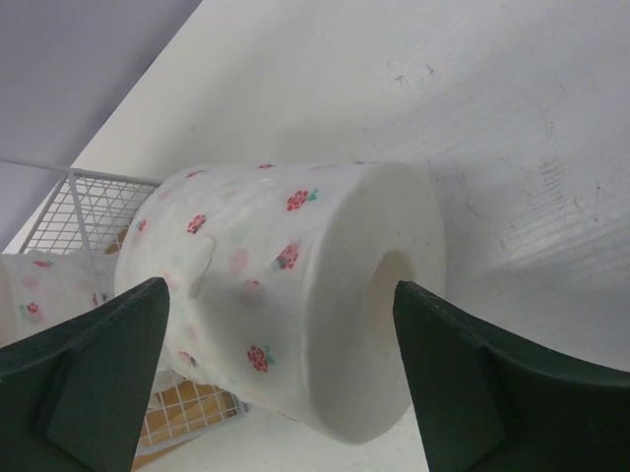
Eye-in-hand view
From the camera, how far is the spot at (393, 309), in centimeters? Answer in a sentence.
The range from the camera to the spot at (393, 309) is 15.5 centimeters.
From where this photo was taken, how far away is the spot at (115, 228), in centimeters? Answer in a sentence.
Looking through the camera, the spot at (115, 228) is about 37.7 centimeters away.
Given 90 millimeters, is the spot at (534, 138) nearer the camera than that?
no
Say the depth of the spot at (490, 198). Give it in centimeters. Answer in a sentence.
The distance between the lens and the spot at (490, 198) is 19.8 centimeters.
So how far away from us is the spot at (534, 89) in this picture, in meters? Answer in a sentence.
The z-distance from the camera to the spot at (534, 89) is 0.189 meters.
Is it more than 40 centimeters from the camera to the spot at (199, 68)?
no
